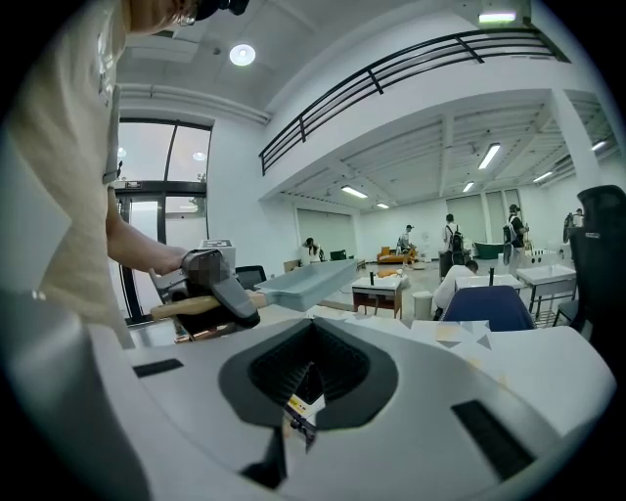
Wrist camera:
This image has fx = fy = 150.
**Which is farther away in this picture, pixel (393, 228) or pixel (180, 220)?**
Pixel (393, 228)

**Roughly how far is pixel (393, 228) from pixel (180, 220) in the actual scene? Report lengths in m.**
~6.44 meters

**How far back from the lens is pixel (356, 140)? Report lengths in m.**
~1.60 meters

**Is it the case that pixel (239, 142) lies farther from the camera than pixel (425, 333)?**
Yep

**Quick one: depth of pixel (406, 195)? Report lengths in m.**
~4.43 meters

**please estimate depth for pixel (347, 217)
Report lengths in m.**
~5.82 meters

